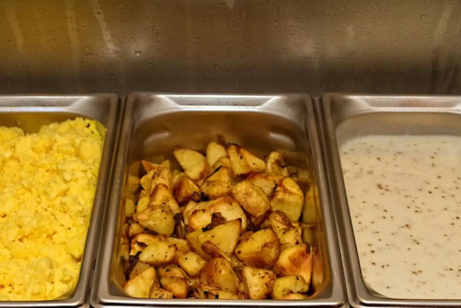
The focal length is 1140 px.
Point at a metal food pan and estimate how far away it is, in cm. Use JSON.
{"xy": [197, 131], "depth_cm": 96.0}
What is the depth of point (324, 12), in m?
0.907
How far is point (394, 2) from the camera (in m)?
0.903
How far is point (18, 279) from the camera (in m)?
0.805
